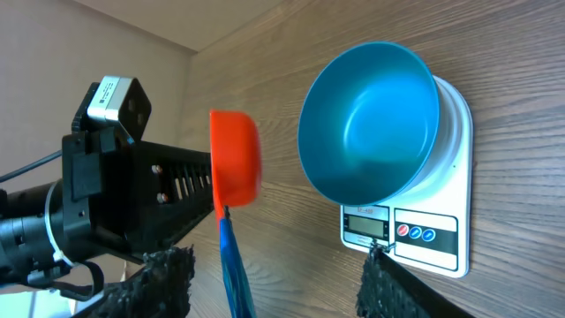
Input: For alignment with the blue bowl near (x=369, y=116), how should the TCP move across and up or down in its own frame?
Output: 10.8 centimeters to the right and 2.8 centimeters down.
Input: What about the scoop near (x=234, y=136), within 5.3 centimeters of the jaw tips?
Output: No.
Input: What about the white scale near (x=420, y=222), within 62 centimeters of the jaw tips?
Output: Yes.
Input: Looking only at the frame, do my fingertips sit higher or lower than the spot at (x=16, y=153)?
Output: Lower.
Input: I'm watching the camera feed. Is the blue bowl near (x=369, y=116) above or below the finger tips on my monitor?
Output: Above.
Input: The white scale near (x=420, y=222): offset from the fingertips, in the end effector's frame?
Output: 15.1 centimeters to the right, 12.1 centimeters down and 18.2 centimeters forward.
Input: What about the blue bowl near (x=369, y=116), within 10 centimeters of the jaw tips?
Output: No.
